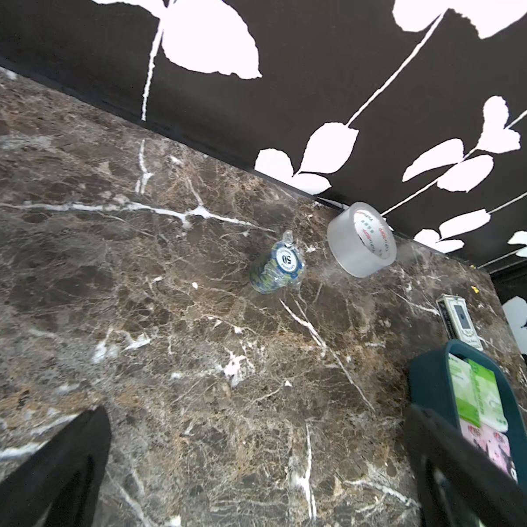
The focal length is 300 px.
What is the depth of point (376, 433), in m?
0.34
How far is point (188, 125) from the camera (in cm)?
38.7
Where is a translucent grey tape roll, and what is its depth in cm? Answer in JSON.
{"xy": [353, 242], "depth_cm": 41.2}
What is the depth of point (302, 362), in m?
0.33
